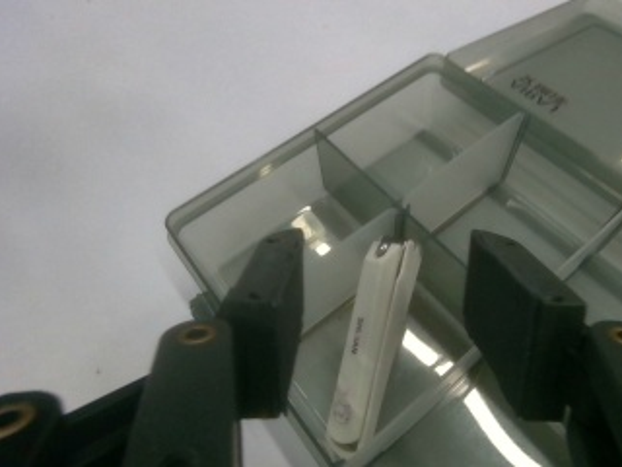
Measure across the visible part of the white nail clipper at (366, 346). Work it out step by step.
Real size ~ 1.6 cm
Opposite edges: (347, 342), (394, 353)
Apparent size = sqrt((394 - 347)**2 + (353 - 342)**2) = 48 px
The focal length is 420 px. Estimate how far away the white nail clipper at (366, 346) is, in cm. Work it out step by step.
Distance = focal length * real size / apparent size = 420 * 1.6 / 48 = 14.0 cm
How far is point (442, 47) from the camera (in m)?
0.246
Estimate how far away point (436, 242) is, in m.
0.130
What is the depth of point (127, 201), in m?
0.200
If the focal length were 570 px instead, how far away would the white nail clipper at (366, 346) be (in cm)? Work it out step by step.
Distance = focal length * real size / apparent size = 570 * 1.6 / 48 = 19.0 cm
